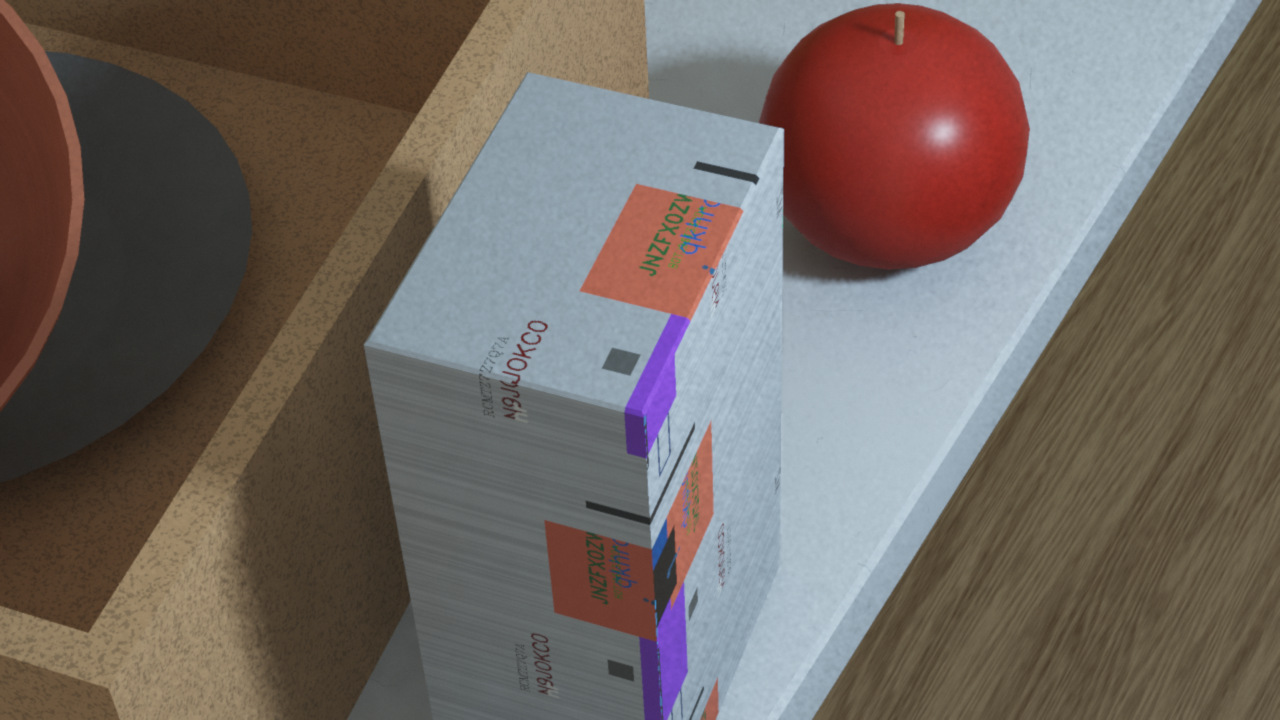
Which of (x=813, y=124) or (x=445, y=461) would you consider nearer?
(x=445, y=461)

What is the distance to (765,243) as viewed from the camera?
0.537 m

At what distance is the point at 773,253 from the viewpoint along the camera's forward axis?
1.794 feet

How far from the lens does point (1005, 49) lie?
2.561 feet

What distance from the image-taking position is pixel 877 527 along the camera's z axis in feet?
2.140

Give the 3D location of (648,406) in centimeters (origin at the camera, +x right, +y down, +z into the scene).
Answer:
(0.2, 0.9, 47.4)

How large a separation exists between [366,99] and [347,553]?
0.735 feet

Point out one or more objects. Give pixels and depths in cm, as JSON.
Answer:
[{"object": "box", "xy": [590, 410], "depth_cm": 47.7}]

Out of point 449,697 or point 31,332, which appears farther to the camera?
point 31,332

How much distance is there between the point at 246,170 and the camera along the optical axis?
75.2 cm

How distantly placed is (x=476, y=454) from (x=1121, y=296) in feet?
5.081

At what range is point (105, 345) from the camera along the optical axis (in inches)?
27.37

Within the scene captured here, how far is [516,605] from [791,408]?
16.5 cm

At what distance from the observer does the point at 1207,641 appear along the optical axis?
69.11 inches

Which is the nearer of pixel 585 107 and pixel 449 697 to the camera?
pixel 585 107

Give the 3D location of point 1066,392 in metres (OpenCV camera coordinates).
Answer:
(0.341, 0.026, 1.920)

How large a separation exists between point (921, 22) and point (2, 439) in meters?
0.283

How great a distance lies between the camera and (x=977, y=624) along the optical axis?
177.3 cm
